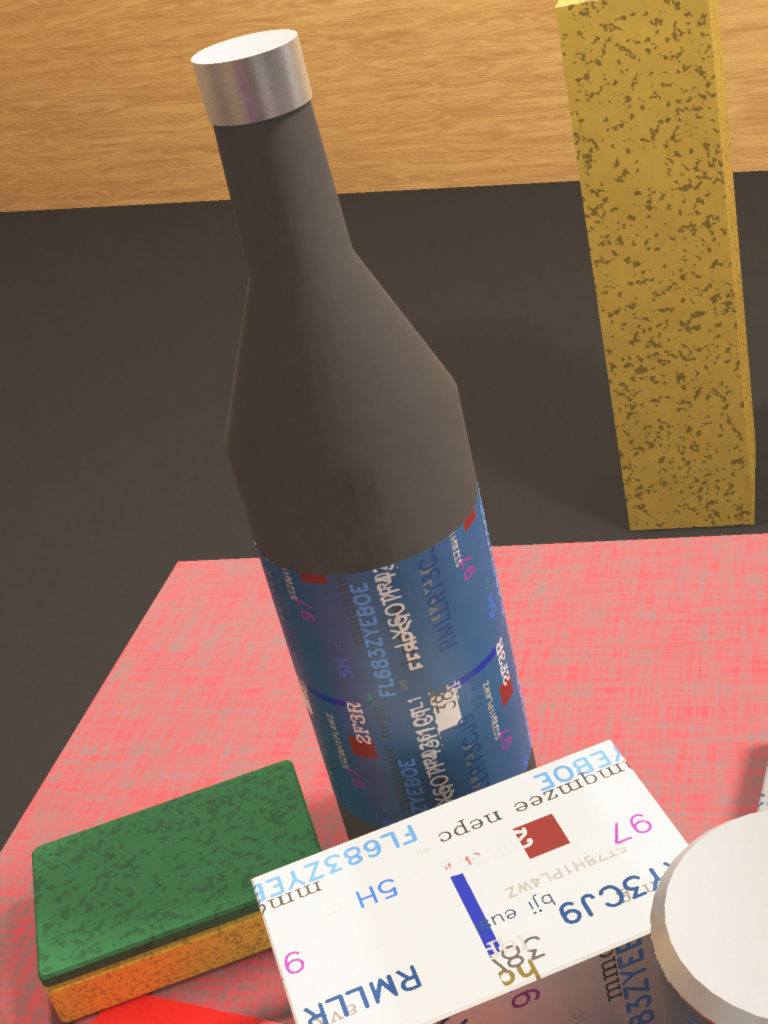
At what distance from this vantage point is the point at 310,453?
0.40 meters

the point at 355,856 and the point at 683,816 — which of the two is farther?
the point at 683,816

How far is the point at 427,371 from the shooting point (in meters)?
0.41

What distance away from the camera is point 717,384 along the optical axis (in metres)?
1.98

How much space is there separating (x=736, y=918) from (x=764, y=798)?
0.482ft

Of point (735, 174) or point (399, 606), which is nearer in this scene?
point (399, 606)

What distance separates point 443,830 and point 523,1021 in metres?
0.07

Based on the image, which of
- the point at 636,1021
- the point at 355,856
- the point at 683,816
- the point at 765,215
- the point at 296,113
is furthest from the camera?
the point at 765,215

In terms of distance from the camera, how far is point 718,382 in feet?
6.50

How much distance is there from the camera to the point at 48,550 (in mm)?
2521

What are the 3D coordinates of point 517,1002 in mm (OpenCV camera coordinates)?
(37, 138, 379)

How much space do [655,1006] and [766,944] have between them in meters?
0.09

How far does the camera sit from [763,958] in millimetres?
313

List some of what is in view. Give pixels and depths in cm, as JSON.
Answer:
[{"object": "bottle", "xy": [355, 475], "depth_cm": 39.7}]

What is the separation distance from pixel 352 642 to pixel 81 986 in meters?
0.17

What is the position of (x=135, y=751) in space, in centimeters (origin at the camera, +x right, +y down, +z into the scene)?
(-11.2, 10.8, 60.7)

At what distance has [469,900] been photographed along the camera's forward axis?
40.6 centimetres

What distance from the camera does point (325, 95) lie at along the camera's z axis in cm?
381.6
